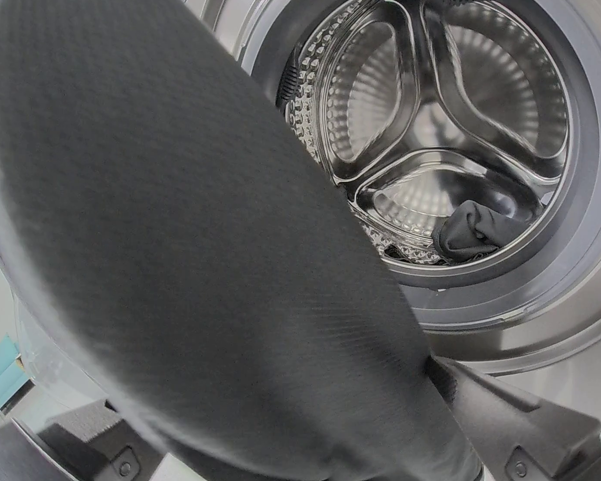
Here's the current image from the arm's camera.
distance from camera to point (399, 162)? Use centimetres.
41.0
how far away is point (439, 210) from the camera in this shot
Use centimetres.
42.4
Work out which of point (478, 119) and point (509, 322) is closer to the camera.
point (509, 322)
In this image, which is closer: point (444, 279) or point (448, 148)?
point (444, 279)
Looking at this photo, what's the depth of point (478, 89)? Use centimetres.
25.8
